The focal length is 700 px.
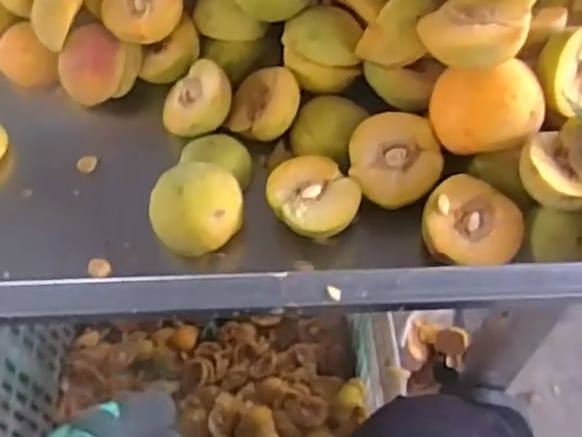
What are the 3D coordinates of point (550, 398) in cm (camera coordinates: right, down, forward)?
(30.6, 21.0, 83.9)

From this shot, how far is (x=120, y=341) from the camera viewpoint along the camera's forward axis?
0.850 m

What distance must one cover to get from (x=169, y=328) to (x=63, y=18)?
1.422 ft

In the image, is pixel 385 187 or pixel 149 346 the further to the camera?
pixel 149 346

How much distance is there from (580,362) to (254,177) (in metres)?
0.545

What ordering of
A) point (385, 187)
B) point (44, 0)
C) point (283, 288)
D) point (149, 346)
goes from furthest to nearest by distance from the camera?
point (149, 346)
point (44, 0)
point (385, 187)
point (283, 288)

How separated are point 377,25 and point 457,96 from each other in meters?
0.073

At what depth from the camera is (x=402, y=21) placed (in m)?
0.469

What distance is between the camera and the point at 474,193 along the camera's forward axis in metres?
0.458

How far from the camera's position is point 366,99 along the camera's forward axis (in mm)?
526

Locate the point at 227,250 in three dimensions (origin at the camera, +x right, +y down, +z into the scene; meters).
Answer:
(-0.044, 0.022, 0.487)

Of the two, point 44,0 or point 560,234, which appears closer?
point 560,234

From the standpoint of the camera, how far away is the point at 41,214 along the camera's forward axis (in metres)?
0.518

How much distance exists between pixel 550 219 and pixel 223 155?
0.229m

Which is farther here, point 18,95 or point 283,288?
point 18,95

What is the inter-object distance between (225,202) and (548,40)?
0.813 ft

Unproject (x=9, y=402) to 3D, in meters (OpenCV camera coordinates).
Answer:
(-0.253, 0.164, 0.635)

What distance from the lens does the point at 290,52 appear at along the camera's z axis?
0.522m

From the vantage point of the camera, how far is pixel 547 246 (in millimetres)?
459

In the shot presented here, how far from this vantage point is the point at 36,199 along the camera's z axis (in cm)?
52.3

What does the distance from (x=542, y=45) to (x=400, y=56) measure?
100mm

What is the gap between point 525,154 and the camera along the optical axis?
446mm

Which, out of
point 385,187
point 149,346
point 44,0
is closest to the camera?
point 385,187
